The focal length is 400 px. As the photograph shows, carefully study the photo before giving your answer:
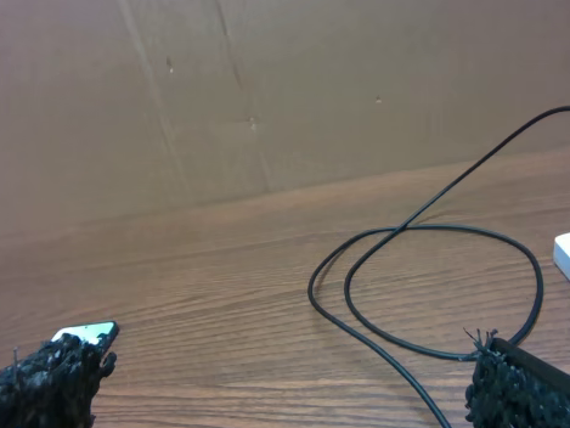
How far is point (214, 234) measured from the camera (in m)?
0.57

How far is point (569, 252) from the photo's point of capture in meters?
0.32

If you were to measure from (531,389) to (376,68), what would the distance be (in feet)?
1.74

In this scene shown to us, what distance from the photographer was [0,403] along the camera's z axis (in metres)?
0.06

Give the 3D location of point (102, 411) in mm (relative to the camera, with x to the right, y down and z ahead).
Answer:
(-153, 166, 330)

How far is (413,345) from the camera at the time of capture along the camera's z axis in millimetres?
307

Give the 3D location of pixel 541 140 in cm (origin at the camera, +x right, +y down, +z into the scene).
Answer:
(36.1, -10.3, 54.6)

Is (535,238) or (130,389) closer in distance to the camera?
(130,389)

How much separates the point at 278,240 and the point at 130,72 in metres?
0.35

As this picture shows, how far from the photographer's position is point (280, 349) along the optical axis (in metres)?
0.34

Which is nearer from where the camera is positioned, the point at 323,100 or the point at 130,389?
the point at 130,389

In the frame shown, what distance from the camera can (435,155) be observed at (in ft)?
1.91

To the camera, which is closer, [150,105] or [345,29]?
[345,29]

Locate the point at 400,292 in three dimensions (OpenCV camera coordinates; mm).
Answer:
(108, 73, 368)

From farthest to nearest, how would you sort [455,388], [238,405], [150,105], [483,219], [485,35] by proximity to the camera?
1. [150,105]
2. [485,35]
3. [483,219]
4. [238,405]
5. [455,388]

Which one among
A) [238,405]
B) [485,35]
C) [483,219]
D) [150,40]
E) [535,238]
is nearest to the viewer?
[238,405]

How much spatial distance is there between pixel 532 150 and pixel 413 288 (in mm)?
338

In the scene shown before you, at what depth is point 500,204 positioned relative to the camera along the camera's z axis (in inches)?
17.88

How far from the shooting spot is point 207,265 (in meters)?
0.50

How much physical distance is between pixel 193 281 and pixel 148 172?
0.28 meters

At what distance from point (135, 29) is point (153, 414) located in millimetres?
508

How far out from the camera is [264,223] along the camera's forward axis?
1.839ft

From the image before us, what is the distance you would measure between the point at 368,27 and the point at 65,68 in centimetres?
46.2
